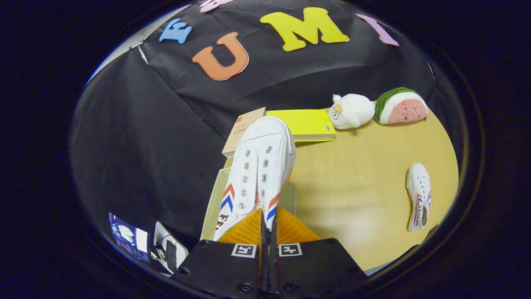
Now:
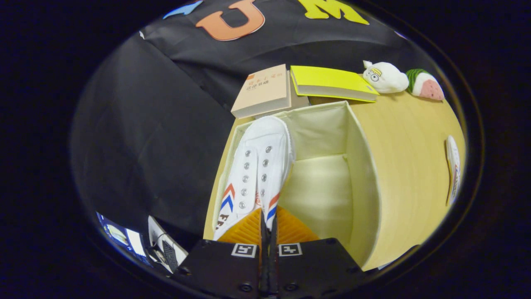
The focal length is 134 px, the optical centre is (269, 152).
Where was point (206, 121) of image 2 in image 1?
[209, 149]
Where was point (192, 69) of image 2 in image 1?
[195, 104]
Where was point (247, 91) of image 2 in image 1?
[234, 135]
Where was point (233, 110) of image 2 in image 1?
[223, 152]
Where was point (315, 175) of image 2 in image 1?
hidden
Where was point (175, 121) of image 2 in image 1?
[183, 149]
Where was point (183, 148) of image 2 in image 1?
[190, 170]
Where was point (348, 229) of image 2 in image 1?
hidden
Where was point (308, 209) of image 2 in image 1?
hidden
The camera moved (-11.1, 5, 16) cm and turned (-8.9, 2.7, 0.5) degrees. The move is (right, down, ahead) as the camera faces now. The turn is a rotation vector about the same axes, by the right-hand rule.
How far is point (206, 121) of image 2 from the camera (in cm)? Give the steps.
Match in image 1: (209, 149)
Lens distortion: too large to triangulate
Depth by eye ≈ 70.4 cm
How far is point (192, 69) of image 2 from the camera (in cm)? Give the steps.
Match in image 1: (195, 104)
Lens distortion: too large to triangulate
Depth by eye ≈ 51.1 cm
